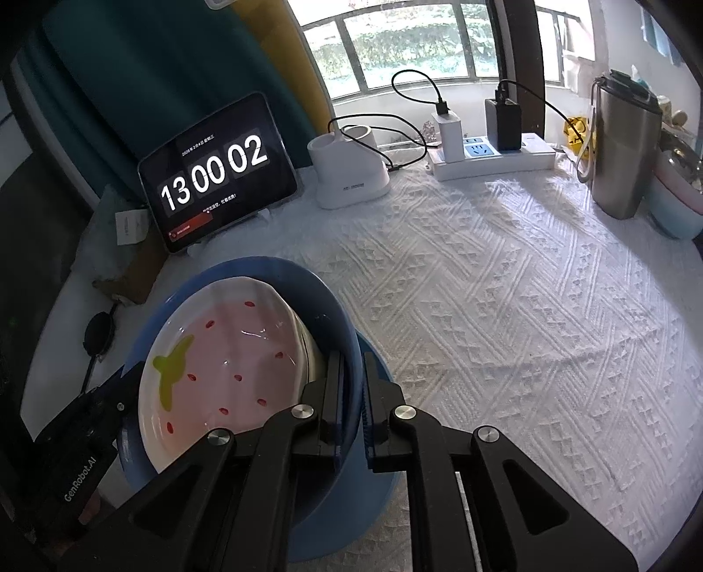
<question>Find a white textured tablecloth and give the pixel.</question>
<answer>(505, 330)</answer>
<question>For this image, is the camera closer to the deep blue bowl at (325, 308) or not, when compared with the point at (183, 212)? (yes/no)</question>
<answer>yes</answer>
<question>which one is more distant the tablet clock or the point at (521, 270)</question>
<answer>the tablet clock</answer>
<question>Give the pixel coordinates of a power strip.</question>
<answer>(492, 159)</answer>
